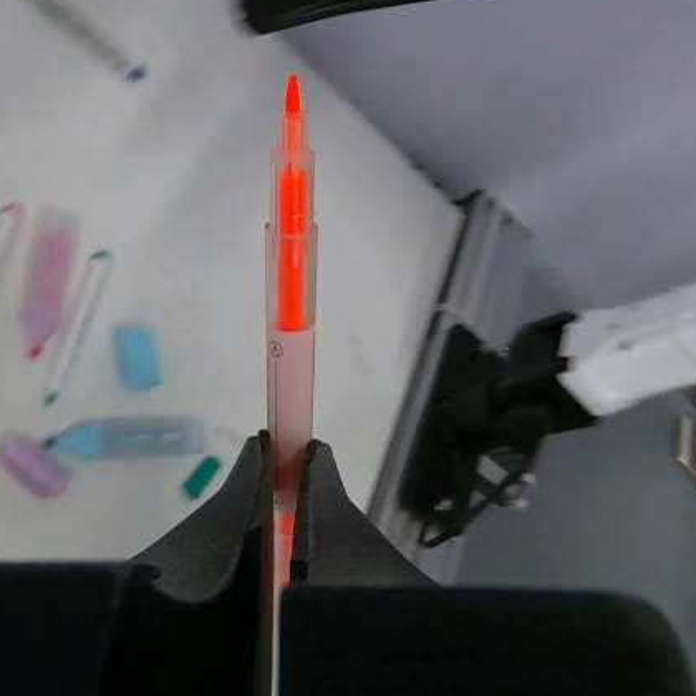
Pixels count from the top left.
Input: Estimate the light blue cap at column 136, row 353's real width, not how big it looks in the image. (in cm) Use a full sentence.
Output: The width across the light blue cap at column 136, row 353 works out to 2.6 centimetres.
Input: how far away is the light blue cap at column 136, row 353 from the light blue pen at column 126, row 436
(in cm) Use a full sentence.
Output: As the crow flies, the light blue pen at column 126, row 436 to the light blue cap at column 136, row 353 is 5.5 centimetres.
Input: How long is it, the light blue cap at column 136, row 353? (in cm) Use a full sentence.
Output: The estimate for the length of the light blue cap at column 136, row 353 is 4.7 centimetres.
